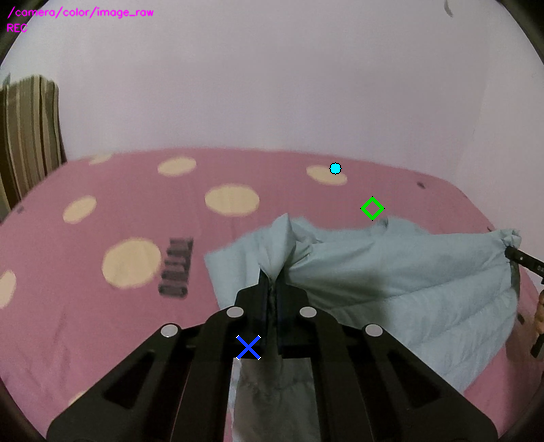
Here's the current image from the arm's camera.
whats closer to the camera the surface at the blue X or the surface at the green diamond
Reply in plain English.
Looking at the surface at the blue X and the surface at the green diamond, what sits nearer the lens is the surface at the blue X.
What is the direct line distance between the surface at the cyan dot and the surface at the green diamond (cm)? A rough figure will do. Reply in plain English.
The direct distance between the surface at the cyan dot and the surface at the green diamond works out to 19 cm.
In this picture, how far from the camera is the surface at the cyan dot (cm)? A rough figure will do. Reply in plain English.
In this image, the depth of the surface at the cyan dot is roughly 57 cm.
